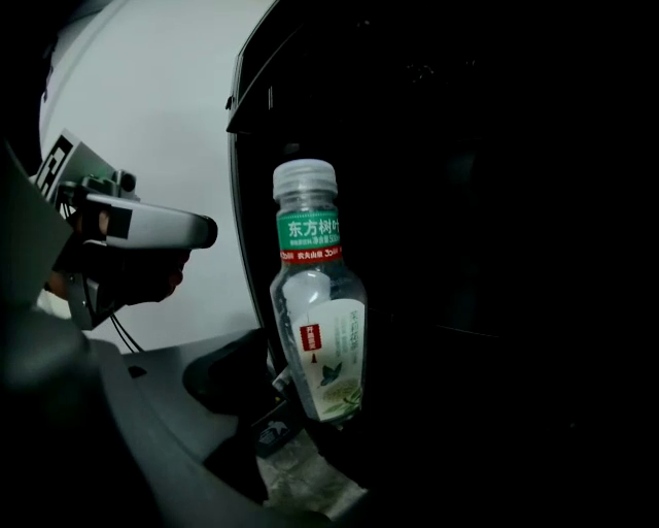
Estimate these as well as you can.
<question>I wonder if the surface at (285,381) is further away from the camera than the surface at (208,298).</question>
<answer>No.</answer>
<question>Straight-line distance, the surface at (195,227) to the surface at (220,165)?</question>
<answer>48.5 cm</answer>
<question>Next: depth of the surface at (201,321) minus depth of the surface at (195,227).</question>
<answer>29.3 cm.</answer>
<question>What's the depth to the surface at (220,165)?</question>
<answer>I'd estimate 38.6 cm.</answer>
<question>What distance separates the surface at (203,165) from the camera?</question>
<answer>Depth: 34.9 cm.</answer>
